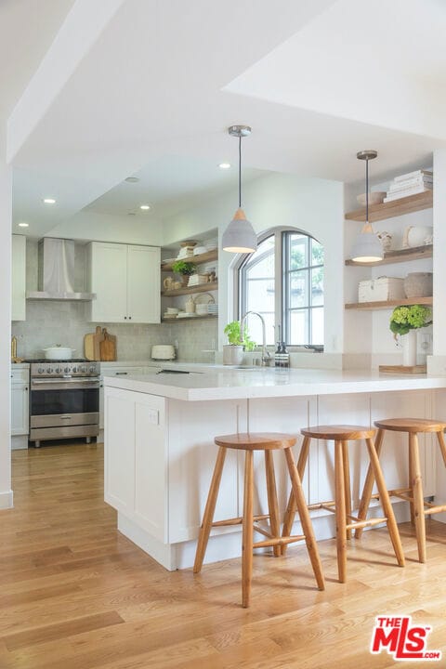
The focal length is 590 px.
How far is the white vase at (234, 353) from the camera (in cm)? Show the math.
Edges: (233, 344), (233, 365)
Real size ≈ 19.7 cm
Size in the image = 365 − 344 = 21 px
Depth = focal length × real size ÷ size in the image = 590 × 19.7 ÷ 21 = 553.5 cm
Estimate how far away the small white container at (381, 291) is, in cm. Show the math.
Edges: (358, 290), (403, 288)
Real size ≈ 31.7 cm
Size in the image = √((403 − 358)² + (290 − 288)²) = 45 px
Depth = focal length × real size ÷ size in the image = 590 × 31.7 ÷ 45 = 415.6 cm
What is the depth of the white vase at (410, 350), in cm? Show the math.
Edges: (410, 330), (410, 367)
Real size ≈ 23.8 cm
Size in the image = 367 − 330 = 37 px
Depth = focal length × real size ÷ size in the image = 590 × 23.8 ÷ 37 = 379.5 cm
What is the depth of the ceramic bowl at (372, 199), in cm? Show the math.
Edges: (356, 199), (385, 195)
Real size ≈ 20.5 cm
Size in the image = √((385 − 356)² + (199 − 195)²) = 29 px
Depth = focal length × real size ÷ size in the image = 590 × 20.5 ÷ 29 = 417.1 cm
